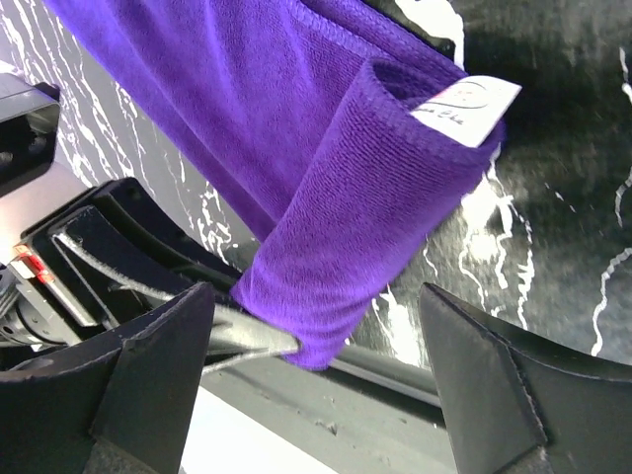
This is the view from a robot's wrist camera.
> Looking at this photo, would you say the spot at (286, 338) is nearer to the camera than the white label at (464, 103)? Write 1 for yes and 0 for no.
0
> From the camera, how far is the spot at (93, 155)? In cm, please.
approximately 42 cm
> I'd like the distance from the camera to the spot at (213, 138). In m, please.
approximately 0.24 m
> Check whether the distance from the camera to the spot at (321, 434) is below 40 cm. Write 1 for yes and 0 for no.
1
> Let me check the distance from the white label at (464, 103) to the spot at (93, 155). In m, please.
approximately 0.43 m
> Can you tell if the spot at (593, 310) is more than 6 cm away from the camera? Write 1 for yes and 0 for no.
1
